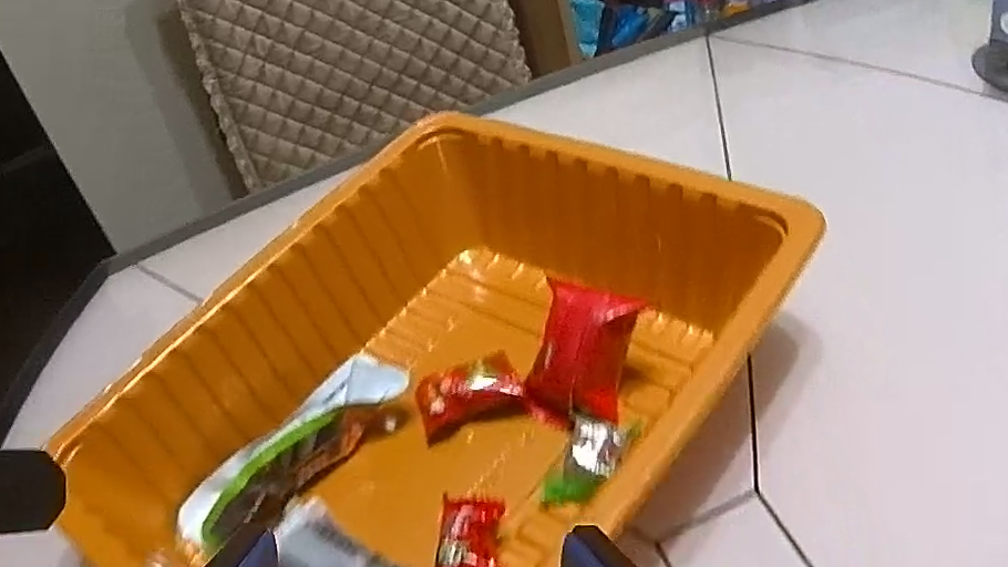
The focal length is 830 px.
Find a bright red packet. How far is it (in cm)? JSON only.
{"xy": [589, 325], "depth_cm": 32.2}
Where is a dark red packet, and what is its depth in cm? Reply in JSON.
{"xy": [473, 390], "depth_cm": 34.5}
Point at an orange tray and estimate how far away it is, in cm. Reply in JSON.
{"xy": [423, 260], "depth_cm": 42.5}
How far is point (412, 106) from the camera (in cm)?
113.7
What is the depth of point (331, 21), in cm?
104.4
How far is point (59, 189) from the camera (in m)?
2.46
